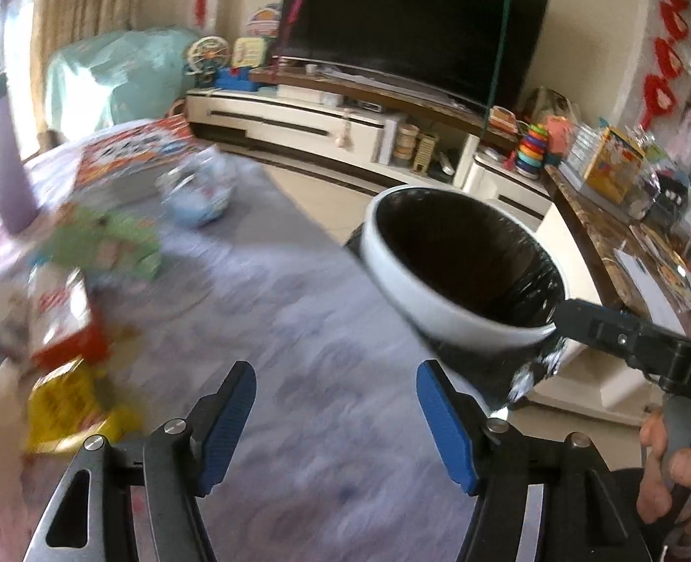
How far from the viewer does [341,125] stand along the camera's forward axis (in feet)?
3.90

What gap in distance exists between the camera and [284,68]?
1220mm

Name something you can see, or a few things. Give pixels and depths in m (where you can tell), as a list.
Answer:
- TV [410, 23]: 0.943 m
- white trash bin [445, 295]
- grey tablecloth [292, 325]: 0.196 m
- red-and-white packet [64, 320]
- green packet [104, 241]: 0.161 m
- purple bottle [5, 157]

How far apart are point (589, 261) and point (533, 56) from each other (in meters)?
0.94

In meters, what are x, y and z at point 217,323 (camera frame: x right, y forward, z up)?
(-0.081, 0.186, -0.027)

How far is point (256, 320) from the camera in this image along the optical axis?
0.635 feet

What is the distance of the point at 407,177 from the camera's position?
125.8cm

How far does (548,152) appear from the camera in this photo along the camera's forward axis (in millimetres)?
982

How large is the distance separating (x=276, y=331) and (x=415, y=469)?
0.387ft

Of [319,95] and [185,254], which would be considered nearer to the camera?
[185,254]

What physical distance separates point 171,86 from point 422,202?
5.122 feet

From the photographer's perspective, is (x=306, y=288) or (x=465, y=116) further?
(x=465, y=116)

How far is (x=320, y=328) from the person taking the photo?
0.647 ft

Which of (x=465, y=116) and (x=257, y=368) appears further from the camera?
(x=465, y=116)

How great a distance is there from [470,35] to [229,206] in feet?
4.18

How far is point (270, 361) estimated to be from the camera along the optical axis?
6.93 inches

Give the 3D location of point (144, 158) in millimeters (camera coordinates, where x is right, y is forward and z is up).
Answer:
(-227, 281, 140)

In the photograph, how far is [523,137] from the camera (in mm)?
1014
